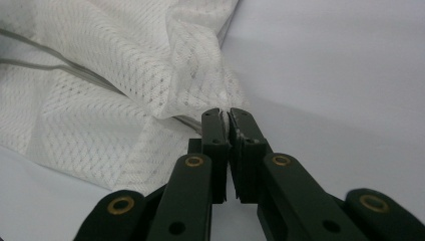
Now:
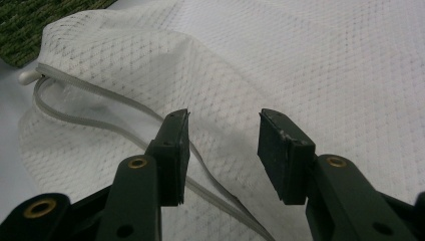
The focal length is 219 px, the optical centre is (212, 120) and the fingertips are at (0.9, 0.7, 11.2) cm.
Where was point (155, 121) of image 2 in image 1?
[33, 47]
